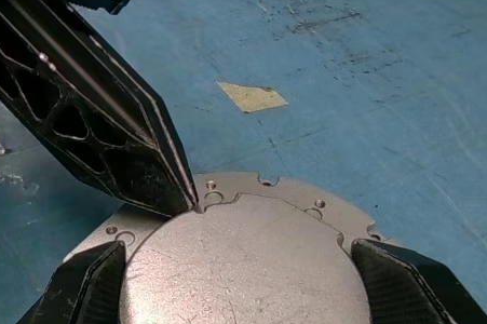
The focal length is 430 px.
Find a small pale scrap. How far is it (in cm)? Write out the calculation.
Location: (252, 95)
Edge pixels: (227, 96), (287, 103)
Span in the image = sqrt((287 - 227)**2 + (103 - 96)**2) = 60 px
Actual span ~ 2.7 cm
Distance from the camera = focal length * actual span / span in the image = 430 * 2.7 / 60 = 19.4 cm
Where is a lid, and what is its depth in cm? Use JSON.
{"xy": [245, 316], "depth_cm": 8.6}
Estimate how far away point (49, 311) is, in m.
0.072
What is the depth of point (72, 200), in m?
0.150
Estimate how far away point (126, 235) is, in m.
0.106
